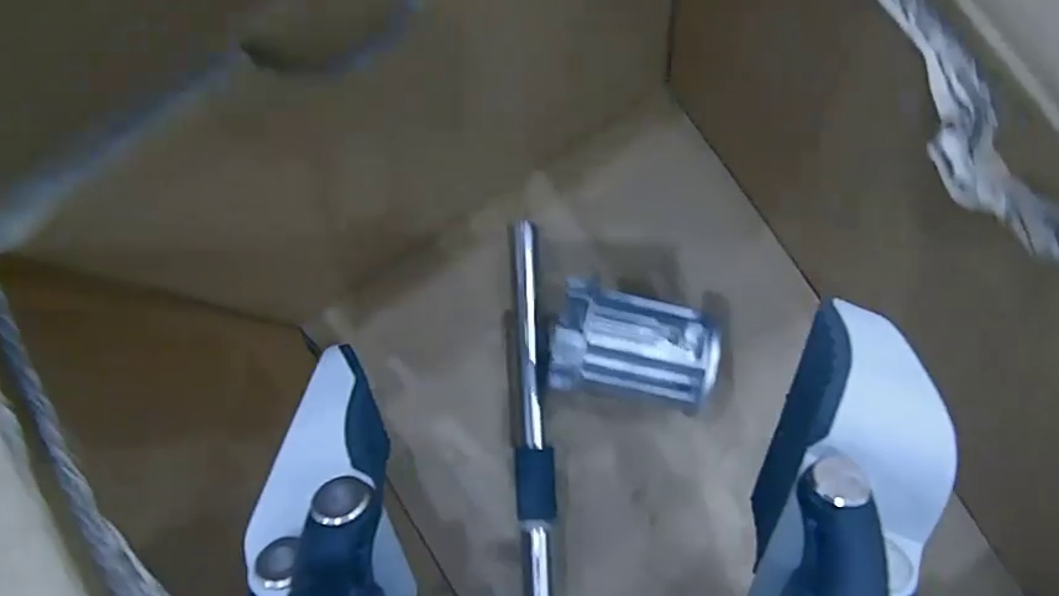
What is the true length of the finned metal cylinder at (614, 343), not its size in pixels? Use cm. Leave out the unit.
7.1

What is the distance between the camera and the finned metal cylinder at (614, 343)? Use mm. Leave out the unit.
245

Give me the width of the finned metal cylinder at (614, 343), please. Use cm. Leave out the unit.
4.1

